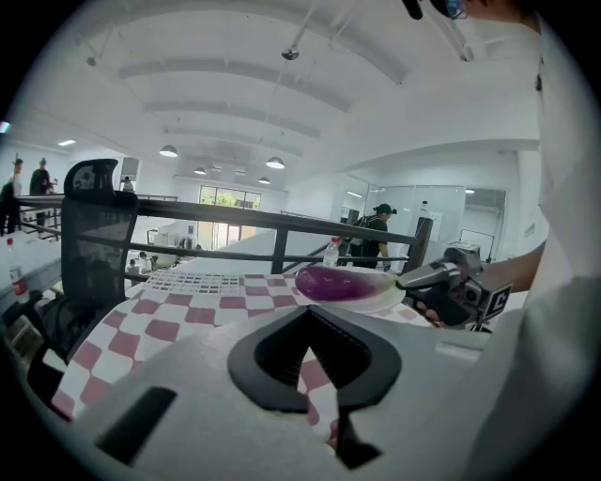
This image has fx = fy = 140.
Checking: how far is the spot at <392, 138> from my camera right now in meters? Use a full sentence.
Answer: The depth of the spot at <392, 138> is 1.80 metres.
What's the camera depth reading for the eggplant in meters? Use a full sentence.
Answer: In this image, the depth of the eggplant is roughly 0.17 metres.
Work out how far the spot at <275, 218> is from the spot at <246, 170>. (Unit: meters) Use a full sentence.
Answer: The distance of the spot at <275, 218> from the spot at <246, 170> is about 6.01 metres.
